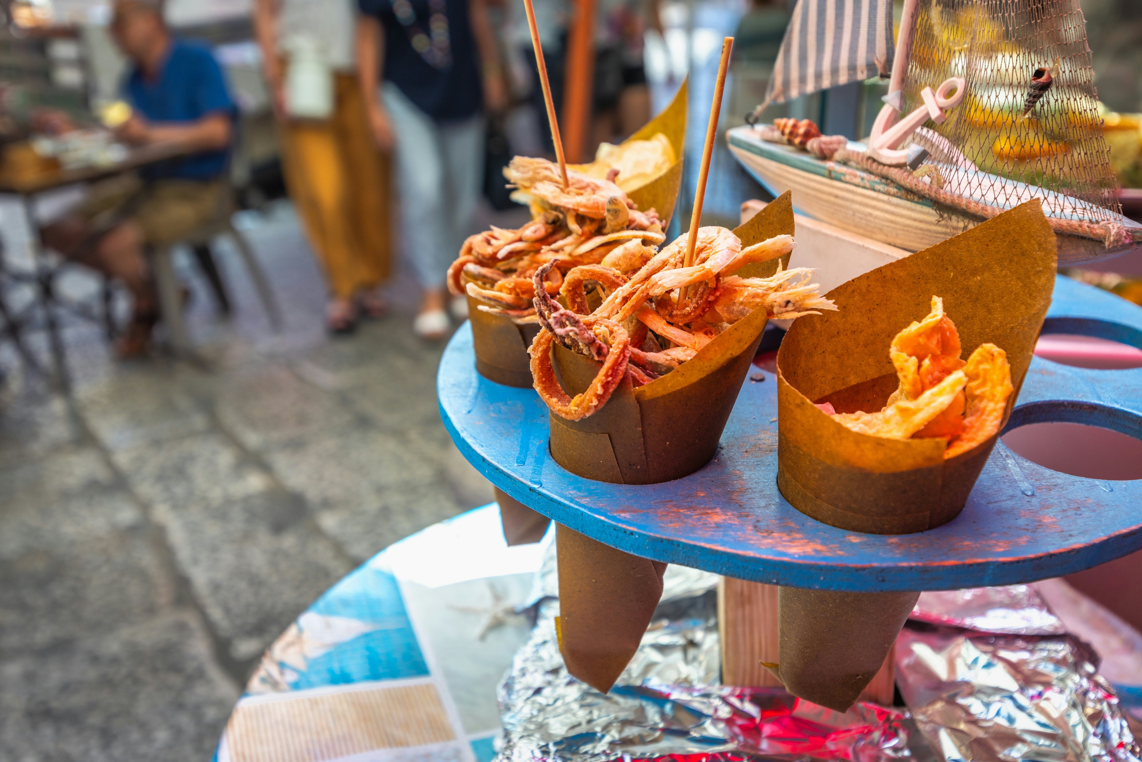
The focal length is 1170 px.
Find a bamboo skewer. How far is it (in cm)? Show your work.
Location: (706, 160)
Edges: (681, 306), (729, 37)
Span in pixels = √((729 - 681)² + (306 - 37)²) = 273 px
Actual span ≈ 11.7 cm
Depth = focal length · actual span / span in pixels = 1170 · 11.7 / 273 = 50.1 cm
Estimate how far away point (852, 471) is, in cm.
46.6
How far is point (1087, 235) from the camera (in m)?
0.550
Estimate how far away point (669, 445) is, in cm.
51.2
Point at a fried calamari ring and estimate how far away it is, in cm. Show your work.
Location: (596, 384)
Edges: (536, 391), (629, 351)
Span in pixels = √((629 - 536)² + (391 - 351)²) = 101 px
Actual span ≈ 4.3 cm
Depth = focal length · actual span / span in pixels = 1170 · 4.3 / 101 = 49.8 cm
